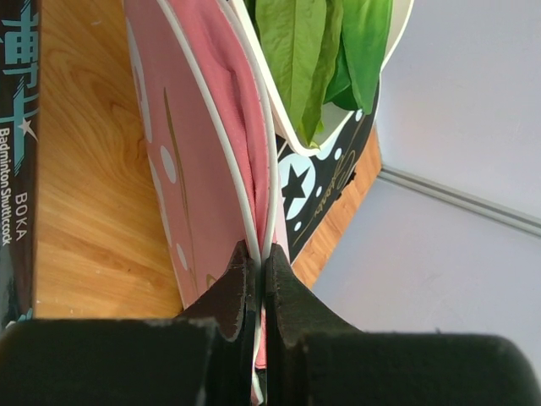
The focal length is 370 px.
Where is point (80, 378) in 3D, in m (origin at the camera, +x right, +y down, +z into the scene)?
(-0.016, 0.015, 0.030)

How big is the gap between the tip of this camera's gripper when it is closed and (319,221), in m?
0.479

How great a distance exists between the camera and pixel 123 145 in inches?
11.81

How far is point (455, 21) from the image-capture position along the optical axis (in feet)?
1.561

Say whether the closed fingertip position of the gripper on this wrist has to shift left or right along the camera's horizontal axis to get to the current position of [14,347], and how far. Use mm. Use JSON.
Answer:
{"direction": "left", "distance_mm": 19}

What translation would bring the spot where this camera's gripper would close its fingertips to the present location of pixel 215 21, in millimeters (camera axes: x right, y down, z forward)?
(-16, -83, -20)

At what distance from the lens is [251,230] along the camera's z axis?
12.7 cm

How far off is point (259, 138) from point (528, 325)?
0.812 meters

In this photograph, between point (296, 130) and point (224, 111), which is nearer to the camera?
point (224, 111)

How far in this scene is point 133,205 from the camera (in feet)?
1.090

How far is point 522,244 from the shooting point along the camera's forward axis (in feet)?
2.527

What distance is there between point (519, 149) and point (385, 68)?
0.263m

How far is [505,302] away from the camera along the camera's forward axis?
0.738m

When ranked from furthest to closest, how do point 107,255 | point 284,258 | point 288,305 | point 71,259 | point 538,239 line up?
point 538,239 → point 107,255 → point 71,259 → point 284,258 → point 288,305

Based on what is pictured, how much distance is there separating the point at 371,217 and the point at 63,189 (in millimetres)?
749

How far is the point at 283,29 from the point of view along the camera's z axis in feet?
1.029

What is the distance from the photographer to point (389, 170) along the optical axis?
92.0cm

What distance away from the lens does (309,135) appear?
379 millimetres

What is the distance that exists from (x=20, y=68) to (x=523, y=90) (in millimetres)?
587

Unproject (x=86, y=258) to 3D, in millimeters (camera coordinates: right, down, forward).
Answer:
(-160, 48, 313)

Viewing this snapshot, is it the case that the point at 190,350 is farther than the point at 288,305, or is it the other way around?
the point at 288,305

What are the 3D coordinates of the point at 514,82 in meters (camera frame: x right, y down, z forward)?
(0.336, -0.166, 0.506)

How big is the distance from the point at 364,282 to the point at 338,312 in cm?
9.2

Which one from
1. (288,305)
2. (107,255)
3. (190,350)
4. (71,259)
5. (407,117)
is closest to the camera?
(190,350)

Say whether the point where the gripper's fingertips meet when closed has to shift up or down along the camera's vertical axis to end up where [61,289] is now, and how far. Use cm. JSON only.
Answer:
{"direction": "down", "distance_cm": 5.5}

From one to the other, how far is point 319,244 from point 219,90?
63.6 cm

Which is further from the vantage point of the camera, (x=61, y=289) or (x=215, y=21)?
(x=61, y=289)
